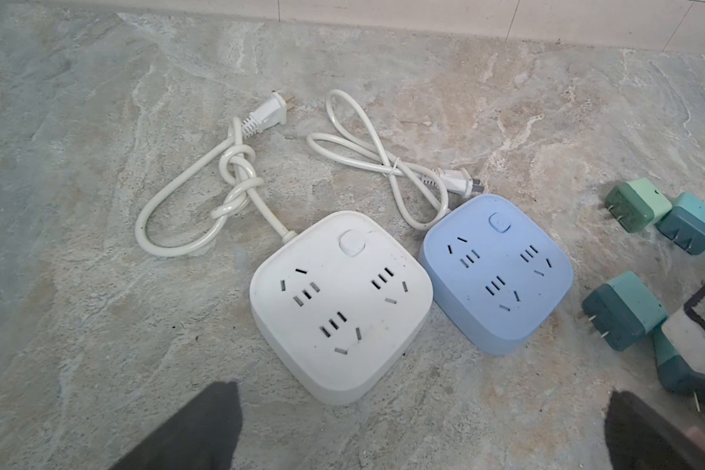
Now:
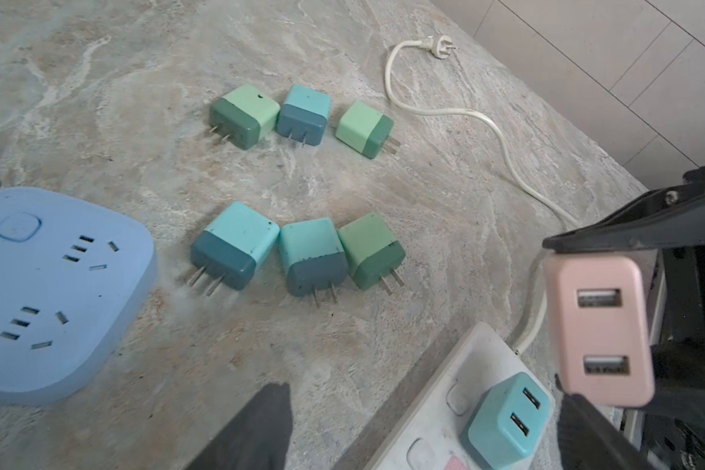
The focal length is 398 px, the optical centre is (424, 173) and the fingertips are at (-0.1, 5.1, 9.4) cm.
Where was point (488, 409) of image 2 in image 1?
out of view
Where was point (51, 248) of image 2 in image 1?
[514, 245]
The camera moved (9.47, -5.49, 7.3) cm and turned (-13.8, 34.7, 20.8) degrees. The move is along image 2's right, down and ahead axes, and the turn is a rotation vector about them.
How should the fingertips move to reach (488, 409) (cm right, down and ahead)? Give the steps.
In image 1: out of view, so can't triangulate
Depth by eye ~ 24.3 cm
Right of the camera ~ 4.0 cm
Down from the camera ~ 13.5 cm
Offset = (right, down, depth) - fingertips = (4.0, 13.5, 24.3) - (-0.1, 5.1, 9.4) = (4.1, 8.4, 14.9) cm
If I closed now, would that point be between the fingertips? no
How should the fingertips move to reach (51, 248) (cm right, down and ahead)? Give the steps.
In image 1: (514, 245)
Lens distortion: small
Corrected for the turn = (514, 245) rotated by (13.8, -34.7, -20.8) degrees = (271, 157)
Shift in x = 271 - 51 = 220 px
Pixels from centre = 271 - 424 = -153 px
Depth = (focal length * move right - pixels from centre * move ahead) / shift = (398 * 9.47 - (-153) * 7.3) / 220 = (3769.06 - (-1116.9)) / 220 = 4885.96 / 220 = 22.2 cm
Right of the camera ~ -20.8 cm
Down from the camera ~ 3.8 cm
Offset = (right, down, depth) - fingertips = (-20.8, 3.8, 22.2) - (-0.1, 5.1, 9.4) = (-20.7, -1.3, 12.8) cm
If I closed now, would that point be between the fingertips? no
